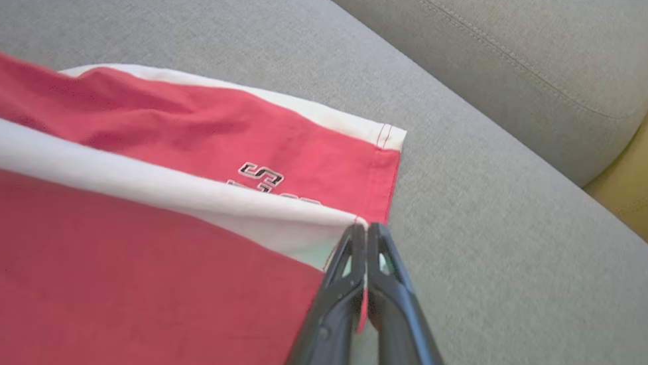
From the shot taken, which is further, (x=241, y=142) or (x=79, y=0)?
(x=79, y=0)

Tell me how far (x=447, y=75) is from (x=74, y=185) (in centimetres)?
39.0

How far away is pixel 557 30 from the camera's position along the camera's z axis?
0.368 metres

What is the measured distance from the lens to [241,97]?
233 millimetres

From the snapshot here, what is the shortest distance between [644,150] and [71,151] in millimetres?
547

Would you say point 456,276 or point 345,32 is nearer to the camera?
point 456,276

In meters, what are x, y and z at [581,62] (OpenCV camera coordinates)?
(0.300, -0.143, 0.357)

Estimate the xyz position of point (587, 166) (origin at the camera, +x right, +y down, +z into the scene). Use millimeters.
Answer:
(338, -22, 384)

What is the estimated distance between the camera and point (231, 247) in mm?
174

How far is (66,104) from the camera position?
0.222m

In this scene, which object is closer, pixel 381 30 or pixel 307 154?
pixel 307 154

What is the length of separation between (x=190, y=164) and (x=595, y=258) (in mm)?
297

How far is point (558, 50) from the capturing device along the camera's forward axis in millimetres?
362

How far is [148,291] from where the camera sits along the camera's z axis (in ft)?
0.568

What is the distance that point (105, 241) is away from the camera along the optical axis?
18.1 cm

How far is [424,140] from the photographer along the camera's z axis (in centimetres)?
25.4

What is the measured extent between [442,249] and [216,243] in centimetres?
14.0

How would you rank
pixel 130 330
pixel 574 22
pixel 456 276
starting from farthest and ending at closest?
pixel 574 22 → pixel 456 276 → pixel 130 330

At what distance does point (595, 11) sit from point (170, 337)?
556 millimetres

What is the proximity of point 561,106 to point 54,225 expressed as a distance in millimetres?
471

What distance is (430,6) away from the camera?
1.298 ft

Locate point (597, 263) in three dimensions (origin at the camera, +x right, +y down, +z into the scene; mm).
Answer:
(210, 62, 222)

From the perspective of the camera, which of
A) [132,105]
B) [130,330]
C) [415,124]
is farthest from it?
[415,124]
